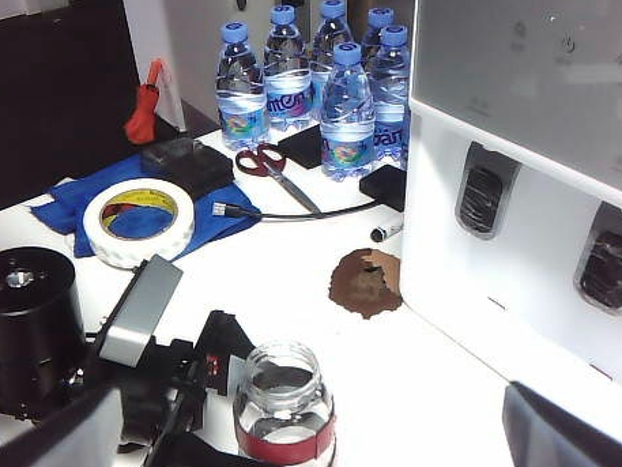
Please tell me the depth of pixel (282, 95) as seen from the camera. In millimeters, please. Reply in plain English.
Answer: Looking through the camera, pixel (282, 95) is about 872 millimetres away.
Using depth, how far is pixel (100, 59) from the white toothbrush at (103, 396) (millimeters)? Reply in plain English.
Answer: There isn't a white toothbrush in this view.
600 millimetres — is the bottle at (282, 435) closer than that to the camera?
Answer: yes
How far into the scene is pixel (293, 458), counting from the camera (millimeters)? Reply in plain English.
Answer: The camera depth at pixel (293, 458) is 376 millimetres.
